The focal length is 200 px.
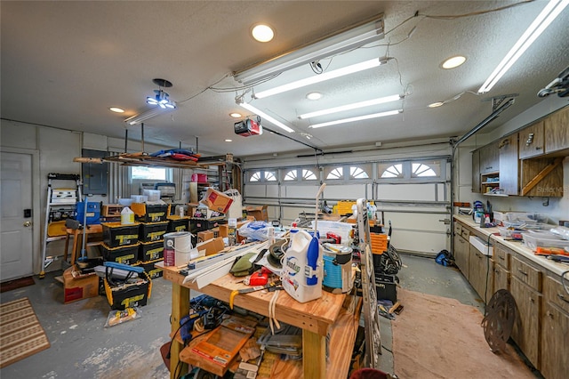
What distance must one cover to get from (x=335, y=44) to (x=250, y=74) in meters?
0.80

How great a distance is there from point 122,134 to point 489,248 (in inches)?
265

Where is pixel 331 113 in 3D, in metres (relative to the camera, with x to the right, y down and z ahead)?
(0.72, -1.17, 3.06)

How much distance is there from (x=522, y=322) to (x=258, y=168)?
266 inches

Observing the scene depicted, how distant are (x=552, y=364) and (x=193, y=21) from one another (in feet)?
12.3

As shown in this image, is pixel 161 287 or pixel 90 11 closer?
pixel 90 11

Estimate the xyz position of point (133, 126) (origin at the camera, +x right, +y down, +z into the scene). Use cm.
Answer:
(-290, -121, 382)

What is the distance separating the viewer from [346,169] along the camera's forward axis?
19.0ft

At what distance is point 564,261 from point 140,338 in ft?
13.3

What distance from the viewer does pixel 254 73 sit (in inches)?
72.1

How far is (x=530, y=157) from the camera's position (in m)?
2.44

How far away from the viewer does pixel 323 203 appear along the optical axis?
564 cm

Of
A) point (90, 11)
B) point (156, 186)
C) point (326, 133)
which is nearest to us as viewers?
point (90, 11)

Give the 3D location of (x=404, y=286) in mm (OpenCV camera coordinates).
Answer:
(2058, 1660, 3424)

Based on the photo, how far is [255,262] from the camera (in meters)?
1.39

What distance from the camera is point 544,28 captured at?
1333mm

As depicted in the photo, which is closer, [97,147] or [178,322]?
[178,322]

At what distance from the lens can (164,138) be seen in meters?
4.61

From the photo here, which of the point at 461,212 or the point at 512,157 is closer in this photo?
the point at 512,157

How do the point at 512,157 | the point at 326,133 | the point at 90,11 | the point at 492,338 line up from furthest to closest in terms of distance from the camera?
the point at 326,133 → the point at 512,157 → the point at 492,338 → the point at 90,11

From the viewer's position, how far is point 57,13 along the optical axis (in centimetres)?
132

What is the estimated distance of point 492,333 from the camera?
83.2 inches

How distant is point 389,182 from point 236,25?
4986mm
